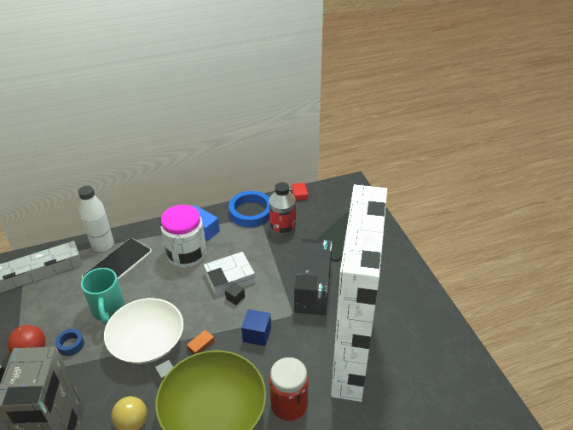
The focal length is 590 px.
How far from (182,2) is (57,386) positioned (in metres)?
0.902

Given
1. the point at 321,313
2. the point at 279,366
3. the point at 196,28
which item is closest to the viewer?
the point at 279,366

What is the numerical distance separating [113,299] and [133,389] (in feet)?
0.588

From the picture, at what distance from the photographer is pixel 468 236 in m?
2.308

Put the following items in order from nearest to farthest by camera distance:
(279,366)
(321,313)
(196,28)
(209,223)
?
(279,366)
(321,313)
(209,223)
(196,28)

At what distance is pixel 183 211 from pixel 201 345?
28.4 centimetres

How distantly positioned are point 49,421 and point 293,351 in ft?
1.398

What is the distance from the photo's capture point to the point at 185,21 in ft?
4.616

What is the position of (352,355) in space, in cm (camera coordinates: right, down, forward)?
(10.4, 22.0, 92.1)

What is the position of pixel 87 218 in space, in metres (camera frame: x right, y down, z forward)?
(-0.410, 0.008, 1.215)

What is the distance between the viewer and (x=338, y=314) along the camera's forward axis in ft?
2.819

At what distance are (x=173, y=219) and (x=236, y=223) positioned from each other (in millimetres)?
186

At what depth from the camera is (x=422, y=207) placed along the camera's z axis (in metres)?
2.437

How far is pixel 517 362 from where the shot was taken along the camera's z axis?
1.884 metres

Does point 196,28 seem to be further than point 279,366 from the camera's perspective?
Yes

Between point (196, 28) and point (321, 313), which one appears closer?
point (321, 313)

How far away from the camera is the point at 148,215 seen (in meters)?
1.750

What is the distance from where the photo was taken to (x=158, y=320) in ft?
3.704

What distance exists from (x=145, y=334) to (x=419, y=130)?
2060 millimetres

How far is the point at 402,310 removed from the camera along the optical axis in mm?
1150

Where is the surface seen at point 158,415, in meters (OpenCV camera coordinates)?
(-0.205, 0.320, 0.941)

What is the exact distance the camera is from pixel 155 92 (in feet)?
4.923
